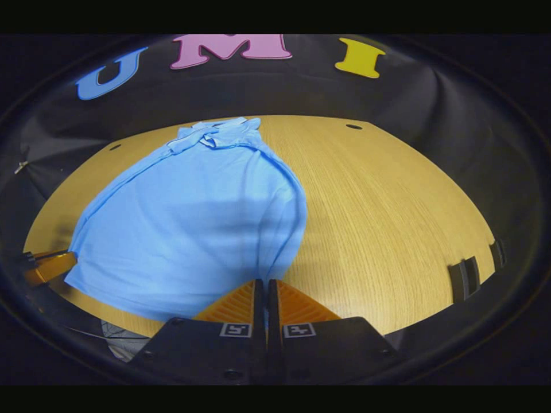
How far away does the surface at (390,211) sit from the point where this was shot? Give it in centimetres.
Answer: roughly 21.5 centimetres
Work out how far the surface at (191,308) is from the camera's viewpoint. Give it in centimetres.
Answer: roughly 12.1 centimetres
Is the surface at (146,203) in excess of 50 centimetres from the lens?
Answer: nope
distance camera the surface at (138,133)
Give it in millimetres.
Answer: roughly 521 millimetres
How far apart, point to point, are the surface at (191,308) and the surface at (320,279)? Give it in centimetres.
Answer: roughly 13.0 centimetres
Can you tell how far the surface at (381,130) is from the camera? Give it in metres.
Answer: roughly 0.577 metres
